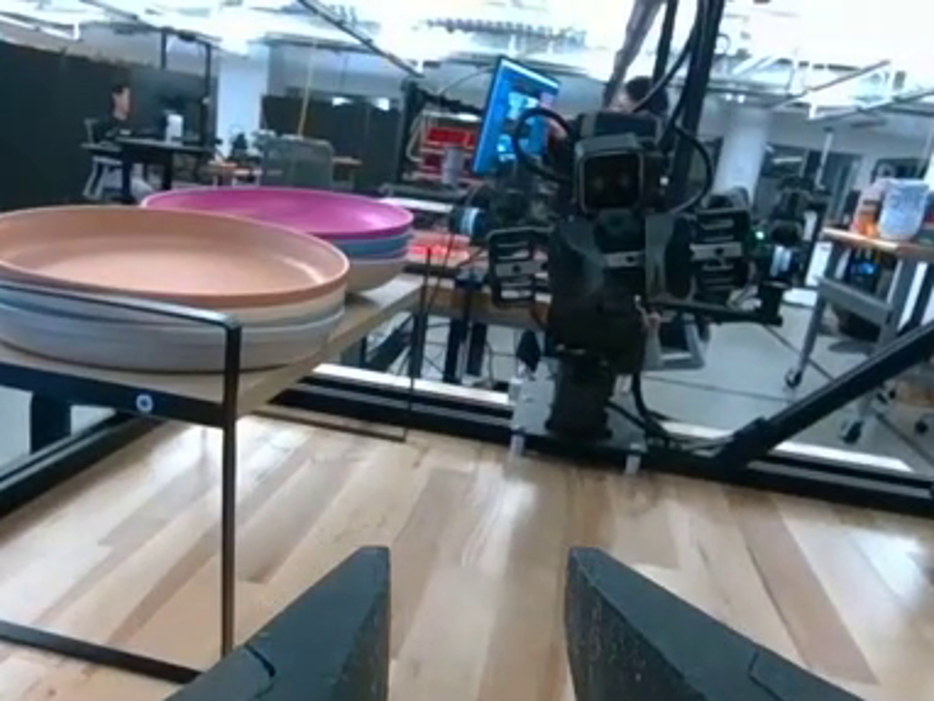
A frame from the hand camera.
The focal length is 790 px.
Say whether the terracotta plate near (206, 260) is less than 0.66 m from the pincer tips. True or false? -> true
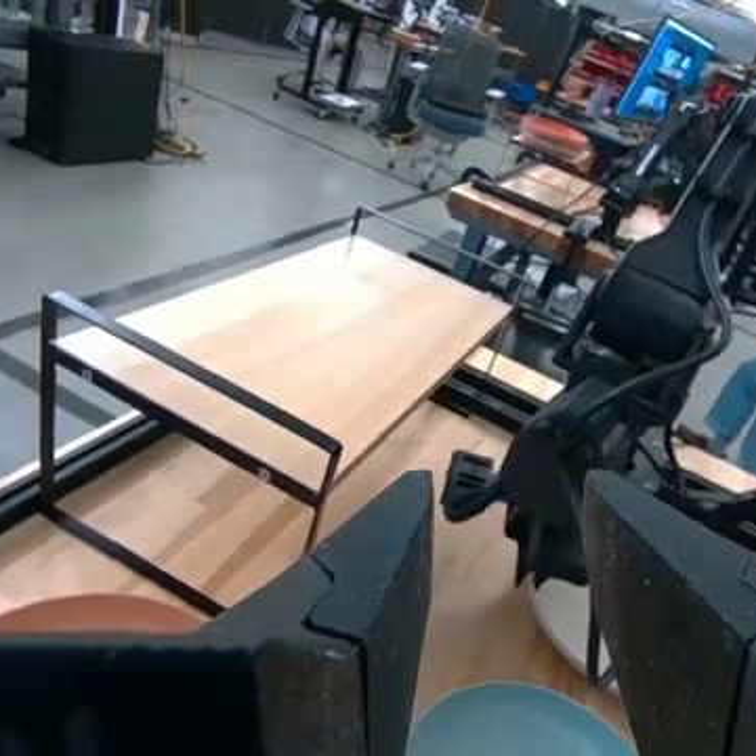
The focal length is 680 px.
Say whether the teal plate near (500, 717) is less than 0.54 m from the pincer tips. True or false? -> true
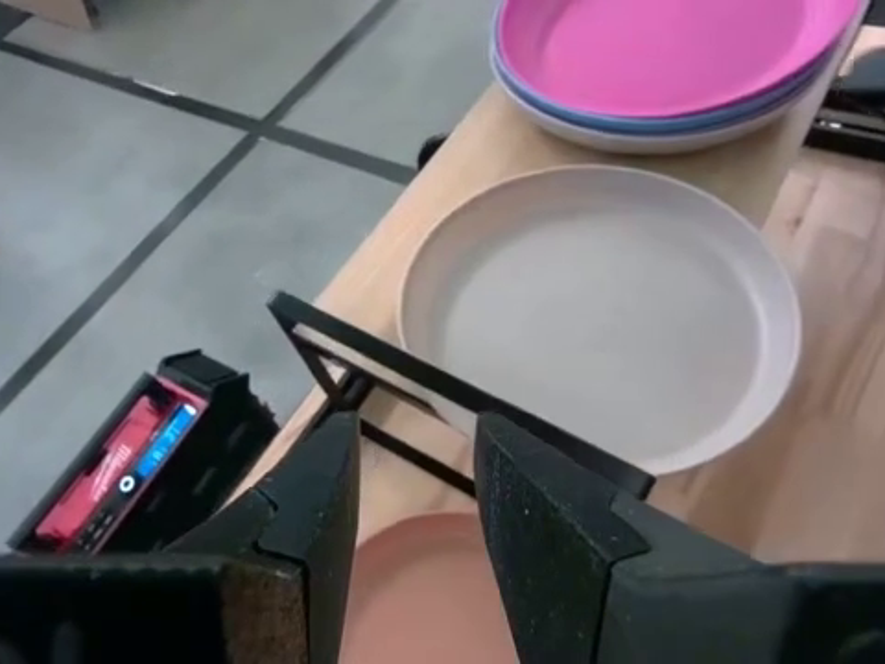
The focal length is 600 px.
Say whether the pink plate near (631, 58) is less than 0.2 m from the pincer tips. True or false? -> false
